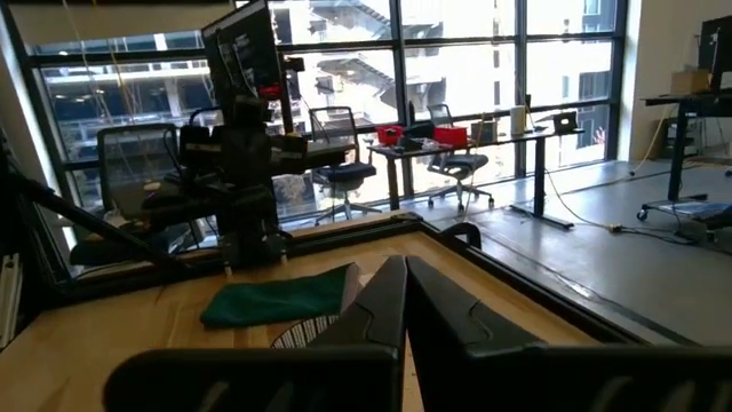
Estimate the distance that separates the spot at pixel (586, 244) and the spot at pixel (118, 87). In feet, please. 13.2 ft.
Does the gap between the lens and the spot at pixel (573, 284) exceed 20 ft? No.
I need to know if the spot at pixel (531, 55) is closer than 6 ft to the camera. No.
What's the distance between the spot at pixel (275, 159) and the spot at pixel (707, 31)? In feet, please. 11.6 ft.
Please determine how far apart the spot at pixel (41, 374) and the spot at pixel (573, 284) are. In feet, please. 8.1 ft.
Could you estimate how far the spot at pixel (275, 159) is from the camera? In feet, please. 2.0 ft.
What's the distance from my viewpoint to the spot at pixel (707, 31)? In feet, please. 8.8 ft.
Order the spot at pixel (118, 87) and the spot at pixel (41, 374) by distance to the camera: which is closest? The spot at pixel (41, 374).
